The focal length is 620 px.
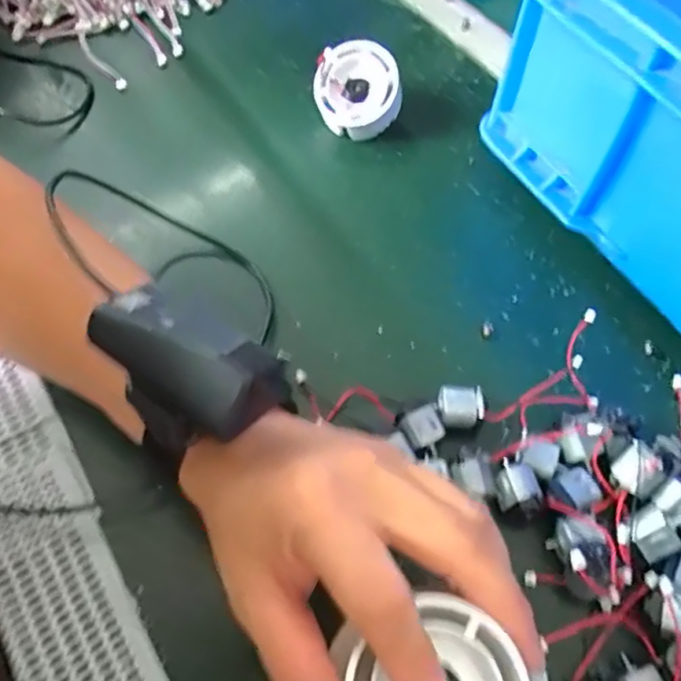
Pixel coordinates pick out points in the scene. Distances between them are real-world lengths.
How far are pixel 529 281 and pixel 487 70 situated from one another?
19.1 centimetres

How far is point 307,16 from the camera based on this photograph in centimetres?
51.6

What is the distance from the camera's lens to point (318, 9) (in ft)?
1.71

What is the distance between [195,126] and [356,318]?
7.49 inches

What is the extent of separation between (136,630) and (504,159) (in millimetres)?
322

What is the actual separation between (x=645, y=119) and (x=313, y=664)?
0.27m

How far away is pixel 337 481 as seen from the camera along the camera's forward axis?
0.20m

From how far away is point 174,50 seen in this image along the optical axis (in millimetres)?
462

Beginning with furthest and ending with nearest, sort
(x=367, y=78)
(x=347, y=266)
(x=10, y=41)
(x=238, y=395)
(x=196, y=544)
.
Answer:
(x=10, y=41), (x=367, y=78), (x=347, y=266), (x=196, y=544), (x=238, y=395)

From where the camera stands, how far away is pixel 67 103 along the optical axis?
44.2 centimetres

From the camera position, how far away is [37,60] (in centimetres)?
46.0

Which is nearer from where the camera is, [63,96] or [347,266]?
[347,266]

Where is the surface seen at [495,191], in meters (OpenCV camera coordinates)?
(0.097, -0.094, 0.392)

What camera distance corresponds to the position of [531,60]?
34.7cm

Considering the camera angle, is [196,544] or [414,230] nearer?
[196,544]

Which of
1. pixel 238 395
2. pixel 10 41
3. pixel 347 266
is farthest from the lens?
pixel 10 41

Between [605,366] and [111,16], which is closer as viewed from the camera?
[605,366]

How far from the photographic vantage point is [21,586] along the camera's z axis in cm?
26.8

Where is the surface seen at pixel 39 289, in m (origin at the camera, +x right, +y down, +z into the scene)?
(-0.131, -0.022, 0.271)

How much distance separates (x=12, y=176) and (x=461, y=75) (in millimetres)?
313

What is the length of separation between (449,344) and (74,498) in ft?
0.67

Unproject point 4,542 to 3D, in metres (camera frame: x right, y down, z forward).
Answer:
(-0.149, 0.090, 0.276)

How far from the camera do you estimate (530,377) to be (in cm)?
32.8
